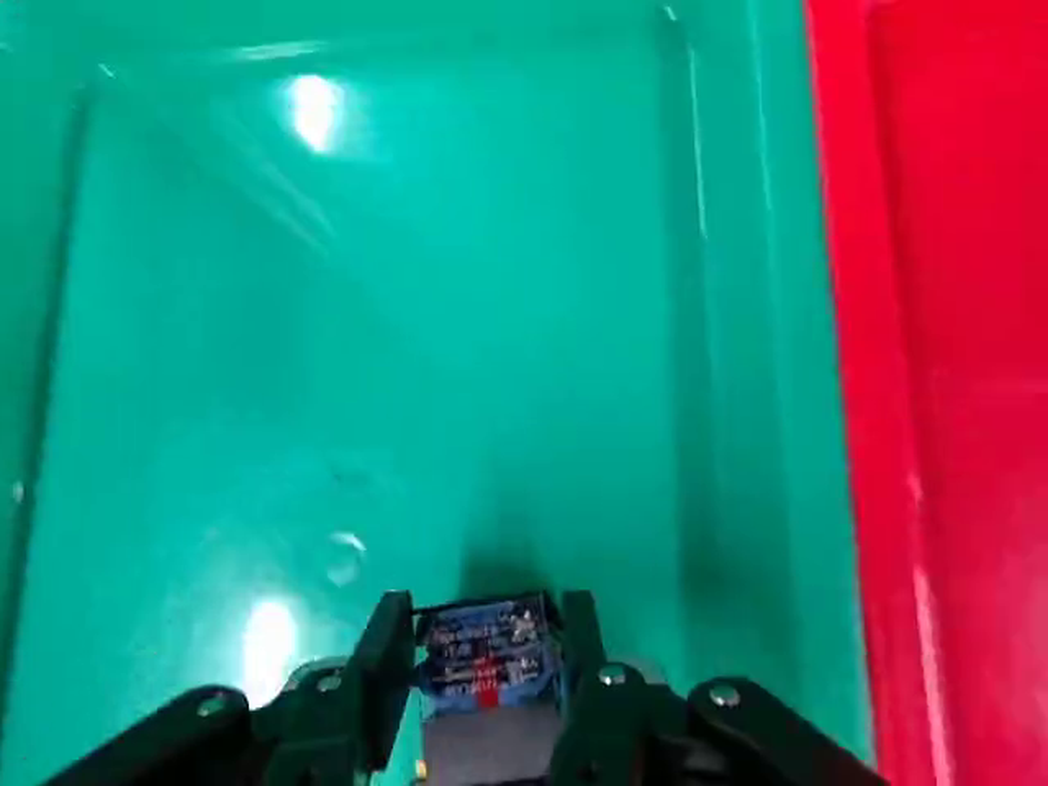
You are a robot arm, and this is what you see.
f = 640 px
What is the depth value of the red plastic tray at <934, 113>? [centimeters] 18.4 centimeters.
